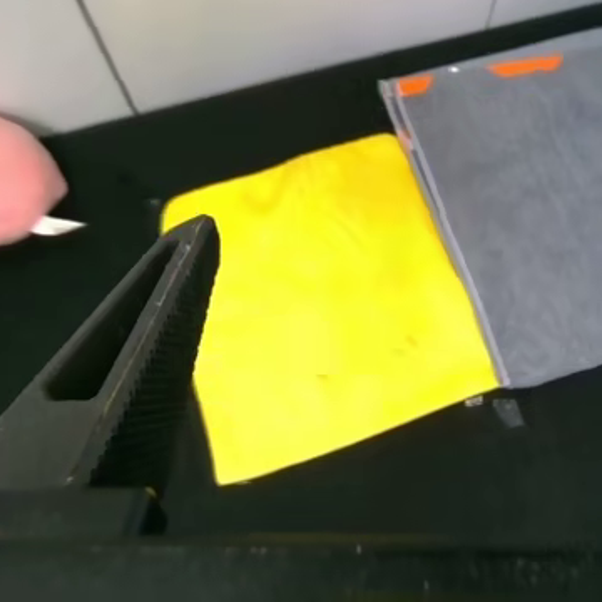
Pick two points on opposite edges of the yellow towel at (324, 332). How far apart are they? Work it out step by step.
True size ≈ 26.9 cm
Endpoints: (270, 169), (360, 438)
Apparent size = √((360 - 270)² + (438 - 169)²) = 284 px
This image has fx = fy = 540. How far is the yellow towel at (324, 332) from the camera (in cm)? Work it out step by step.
Depth = focal length · true size / apparent size = 540 · 26.9 / 284 = 51.1 cm
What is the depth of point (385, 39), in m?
0.569
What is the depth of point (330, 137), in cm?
55.1
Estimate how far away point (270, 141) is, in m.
0.543
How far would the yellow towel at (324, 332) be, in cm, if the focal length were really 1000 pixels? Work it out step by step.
Depth = focal length · true size / apparent size = 1000 · 26.9 / 284 = 94.7 cm
